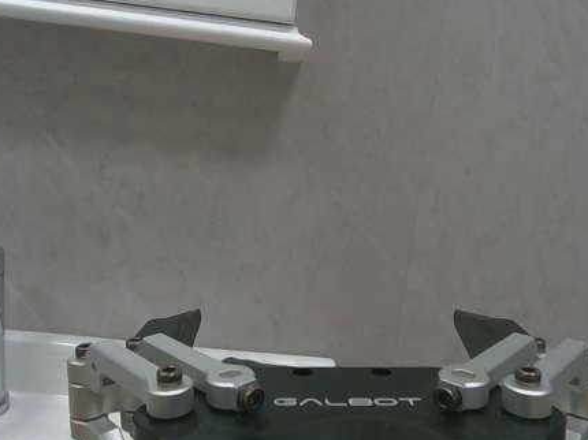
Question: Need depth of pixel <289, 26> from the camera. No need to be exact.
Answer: About 52 centimeters.

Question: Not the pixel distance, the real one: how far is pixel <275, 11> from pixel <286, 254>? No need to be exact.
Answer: About 29 centimeters.

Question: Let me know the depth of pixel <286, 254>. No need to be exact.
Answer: About 67 centimeters.

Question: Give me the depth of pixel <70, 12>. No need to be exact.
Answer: About 49 centimeters.

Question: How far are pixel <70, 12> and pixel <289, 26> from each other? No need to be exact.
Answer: About 21 centimeters.

